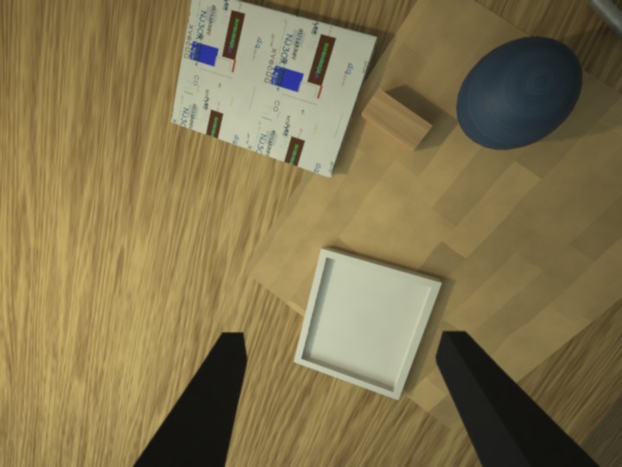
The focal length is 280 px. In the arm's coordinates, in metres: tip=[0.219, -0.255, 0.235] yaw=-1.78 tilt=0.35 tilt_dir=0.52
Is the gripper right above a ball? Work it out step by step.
Ball: at (519, 92)
Where the gripper would land: (366, 230)
Error right in the picture ≈ 0.087 m
Error up in the picture ≈ 0.098 m
Picture right, in the arm's axes = (cos(yaw), sin(yaw)) = (cos(-1.78), sin(-1.78)) = (-0.208, -0.978)
Picture up, in the arm's axes = (-sin(yaw), cos(yaw)) = (0.978, -0.208)
Move = error right × picture right + error up × picture up = 0.087 × (-0.208, -0.978) + 0.098 × (0.978, -0.208) = (0.078, -0.105) m
Target = tip + move = (0.219, -0.255) + (0.078, -0.105) = (0.297, -0.360) m
Length of the move = √(0.078² + (-0.105)²) = 0.131 m
Lined up (within 0.02 m)? 0.131 ≥ 0.02, so no
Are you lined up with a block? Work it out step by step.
Block: at (396, 120)
Where the gripper would land: (366, 230)
Error right in the picture ≈ 0.022 m
Error up in the picture ≈ 0.096 m
Picture right, in the arm's axes = (cos(yaw), sin(yaw)) = (cos(-1.78), sin(-1.78)) = (-0.208, -0.978)
Picture up, in the arm's axes = (-sin(yaw), cos(yaw)) = (0.978, -0.208)
Move = error right × picture right + error up × picture up = 0.022 × (-0.208, -0.978) + 0.096 × (0.978, -0.208) = (0.089, -0.041) m
Target = tip + move = (0.219, -0.255) + (0.089, -0.041) = (0.308, -0.296) m
Length of the move = √(0.089² + (-0.041)²) = 0.098 m
Lined up (within 0.02 m)? 0.098 ≥ 0.02, so no
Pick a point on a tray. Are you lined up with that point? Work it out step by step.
Tray: at (364, 321)
Where the gripper would land: (366, 230)
Error right in the picture ≈ 0.002 m
Error up in the picture ≈ -0.094 m
Picture right, in the arm's axes = (cos(yaw), sin(yaw)) = (cos(-1.78), sin(-1.78)) = (-0.208, -0.978)
Picture up, in the arm's axes = (-sin(yaw), cos(yaw)) = (0.978, -0.208)
Move = error right × picture right + error up × picture up = 0.002 × (-0.208, -0.978) + (-0.094) × (0.978, -0.208) = (-0.092, 0.018) m
Target = tip + move = (0.219, -0.255) + (-0.092, 0.018) = (0.127, -0.237) m
Length of the move = √((-0.092)² + 0.018²) = 0.094 m
Lined up (within 0.02 m)? 0.094 ≥ 0.02, so no
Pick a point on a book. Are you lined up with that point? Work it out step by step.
Book: at (271, 81)
Where the gripper would land: (366, 230)
Error right in the picture ≈ -0.088 m
Error up in the picture ≈ 0.134 m
Picture right, in the arm's axes = (cos(yaw), sin(yaw)) = (cos(-1.78), sin(-1.78)) = (-0.208, -0.978)
Picture up, in the arm's axes = (-sin(yaw), cos(yaw)) = (0.978, -0.208)
Move = error right × picture right + error up × picture up = -0.088 × (-0.208, -0.978) + 0.134 × (0.978, -0.208) = (0.149, 0.058) m
Target = tip + move = (0.219, -0.255) + (0.149, 0.058) = (0.368, -0.197) m
Length of the move = √(0.149² + 0.058²) = 0.160 m
Lined up (within 0.02 m)? 0.160 ≥ 0.02, so no
